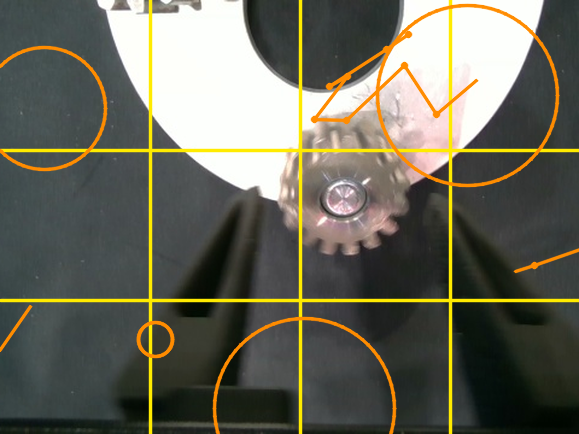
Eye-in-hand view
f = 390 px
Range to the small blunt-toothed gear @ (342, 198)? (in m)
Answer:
0.118m
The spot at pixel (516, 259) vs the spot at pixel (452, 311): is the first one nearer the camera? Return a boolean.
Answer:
false
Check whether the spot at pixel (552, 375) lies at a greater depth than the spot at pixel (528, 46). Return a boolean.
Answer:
false
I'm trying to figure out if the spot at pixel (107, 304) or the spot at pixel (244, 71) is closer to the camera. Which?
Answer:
the spot at pixel (244, 71)
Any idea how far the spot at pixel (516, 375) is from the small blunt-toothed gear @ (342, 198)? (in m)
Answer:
0.065m
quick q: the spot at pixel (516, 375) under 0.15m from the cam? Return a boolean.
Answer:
true
